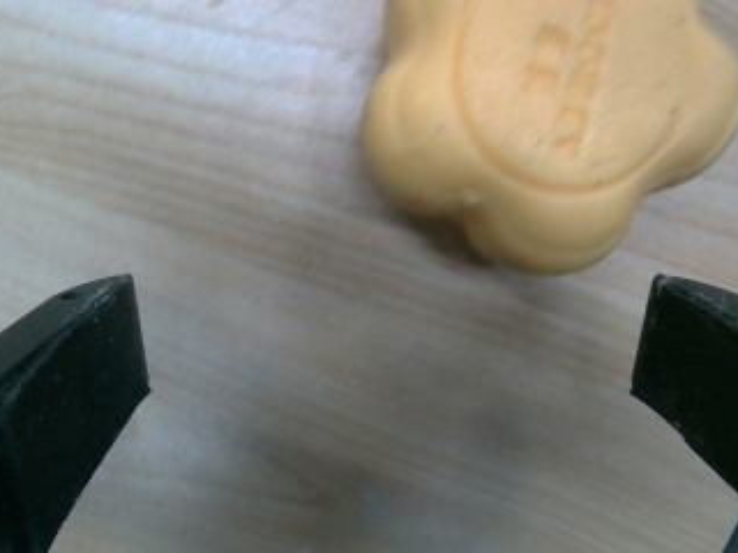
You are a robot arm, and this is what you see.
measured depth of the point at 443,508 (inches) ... 5
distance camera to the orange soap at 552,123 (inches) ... 3
